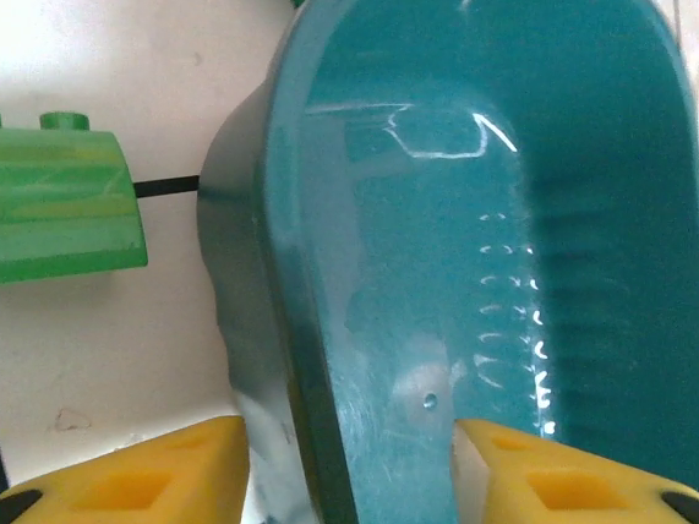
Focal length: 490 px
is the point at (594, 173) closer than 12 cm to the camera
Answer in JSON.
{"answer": false}
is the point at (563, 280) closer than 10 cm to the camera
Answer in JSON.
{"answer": false}
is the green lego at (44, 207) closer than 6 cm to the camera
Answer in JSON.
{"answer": false}
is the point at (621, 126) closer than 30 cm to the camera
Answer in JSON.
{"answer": true}
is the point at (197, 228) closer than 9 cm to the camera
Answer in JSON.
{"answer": false}
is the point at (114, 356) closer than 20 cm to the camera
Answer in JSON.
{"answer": true}
